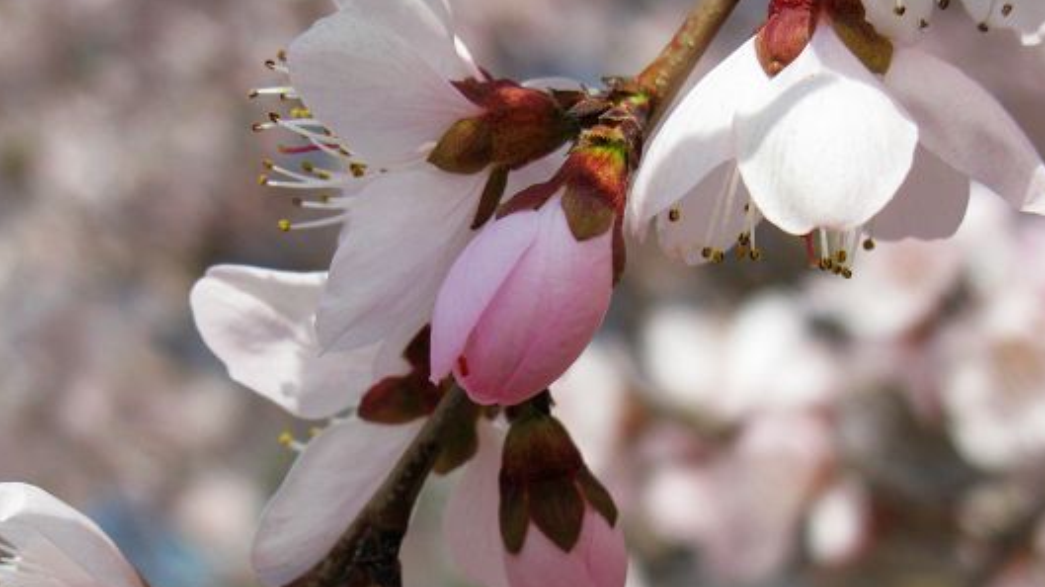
Looking through the camera, the reddish bud scale @ [502, 129] is about 16.8 centimeters away.
A string stretched from the drooping blossom @ [830, 147] to the spot at pixel [220, 297] would measure 5.4 centimeters.
The photo places the spot at pixel [220, 297] at a depth of 19.2 centimeters.
The z-distance from the camera to the spot at pixel [567, 504] is 17.1 centimeters.
